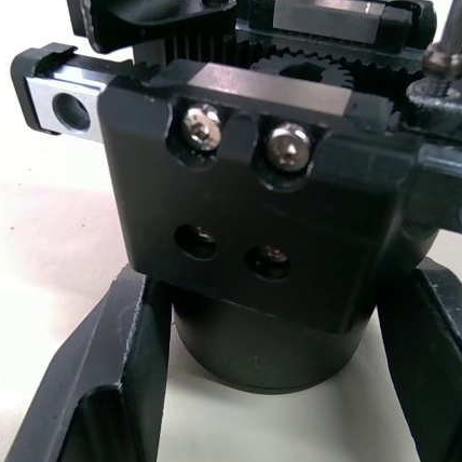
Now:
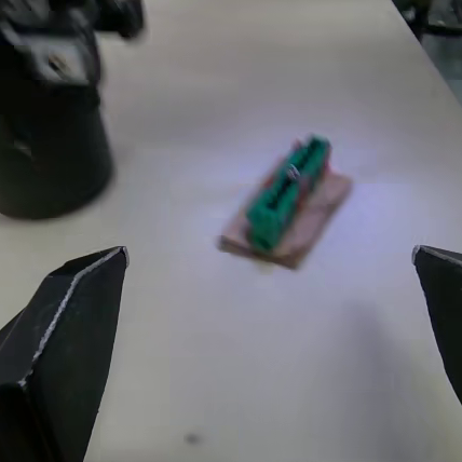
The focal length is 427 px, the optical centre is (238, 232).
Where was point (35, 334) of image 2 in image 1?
on the gripper
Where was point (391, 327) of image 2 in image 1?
out of view
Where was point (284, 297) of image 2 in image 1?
out of view
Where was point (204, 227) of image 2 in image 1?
out of view
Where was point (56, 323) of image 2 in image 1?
on the gripper
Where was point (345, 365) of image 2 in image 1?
out of view
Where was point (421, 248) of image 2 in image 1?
out of view
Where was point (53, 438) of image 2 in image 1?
on the gripper
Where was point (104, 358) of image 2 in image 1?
on the gripper
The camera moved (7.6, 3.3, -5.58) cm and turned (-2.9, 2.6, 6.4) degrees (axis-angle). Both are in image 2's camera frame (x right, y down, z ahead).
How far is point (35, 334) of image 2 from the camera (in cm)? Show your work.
Match in image 1: it moves with the camera, so can't triangulate
Estimated depth ≈ 6.5 cm
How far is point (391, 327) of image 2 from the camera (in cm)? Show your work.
Match in image 1: out of view, so can't triangulate
Estimated depth ≈ 10.7 cm
